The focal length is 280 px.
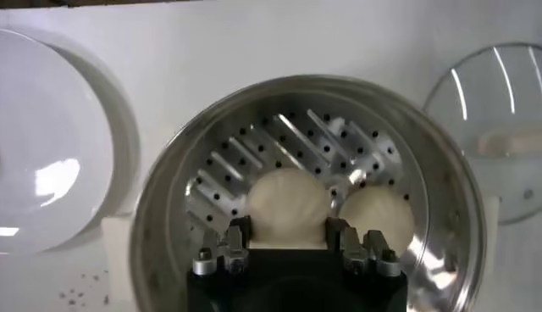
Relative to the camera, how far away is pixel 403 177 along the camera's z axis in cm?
29.5

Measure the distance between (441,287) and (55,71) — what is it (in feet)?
1.767

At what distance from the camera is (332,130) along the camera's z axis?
0.287 m

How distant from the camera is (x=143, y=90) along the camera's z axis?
417 mm

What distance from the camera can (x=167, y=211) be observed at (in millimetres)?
284

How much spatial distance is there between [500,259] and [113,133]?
681 mm

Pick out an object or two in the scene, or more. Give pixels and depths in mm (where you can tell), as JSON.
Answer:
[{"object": "plate", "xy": [42, 162], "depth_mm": 418}, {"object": "steamed baozi", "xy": [288, 204]}, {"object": "tray", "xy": [292, 140], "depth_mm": 286}]

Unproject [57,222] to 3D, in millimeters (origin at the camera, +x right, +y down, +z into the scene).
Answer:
(-331, 96, 424)

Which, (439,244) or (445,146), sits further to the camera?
(439,244)

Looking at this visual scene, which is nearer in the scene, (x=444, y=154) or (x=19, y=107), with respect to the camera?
(x=444, y=154)

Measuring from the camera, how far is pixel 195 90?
0.422 m

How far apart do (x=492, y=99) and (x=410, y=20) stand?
0.612 feet

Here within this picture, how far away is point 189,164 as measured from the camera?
0.280m

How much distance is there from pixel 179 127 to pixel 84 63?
162mm

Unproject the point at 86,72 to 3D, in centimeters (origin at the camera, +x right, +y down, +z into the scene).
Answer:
(-27.5, -12.7, 40.8)

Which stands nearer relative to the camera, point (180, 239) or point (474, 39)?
point (180, 239)

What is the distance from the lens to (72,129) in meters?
0.408

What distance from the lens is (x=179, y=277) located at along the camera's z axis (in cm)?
29.5
